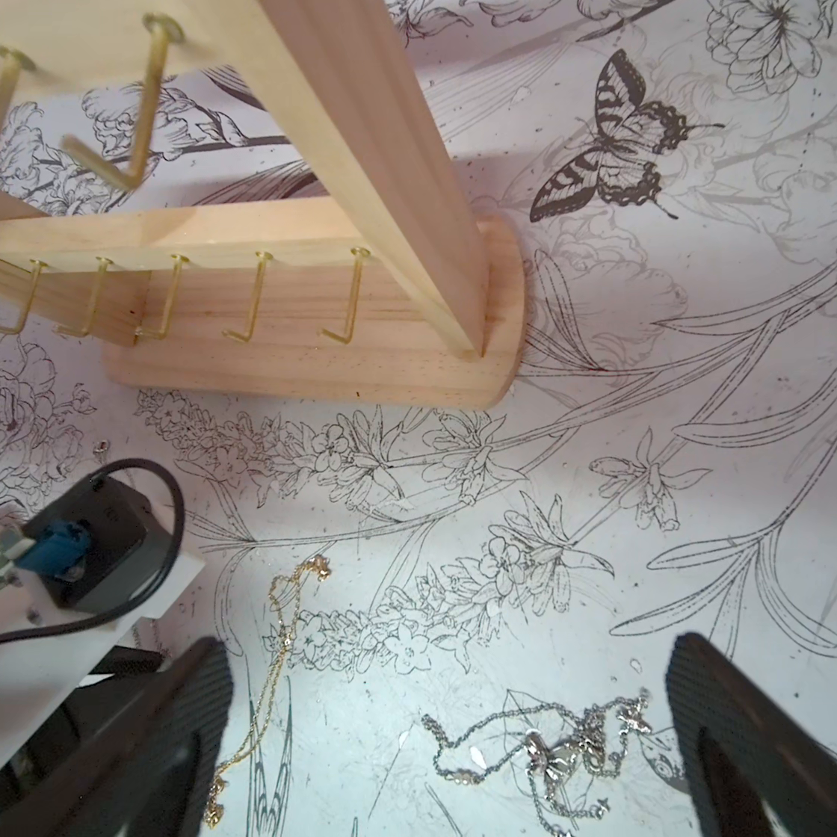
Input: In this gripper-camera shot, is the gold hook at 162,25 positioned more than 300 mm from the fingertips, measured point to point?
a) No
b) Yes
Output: a)
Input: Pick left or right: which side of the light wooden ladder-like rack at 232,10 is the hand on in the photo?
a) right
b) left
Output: a)
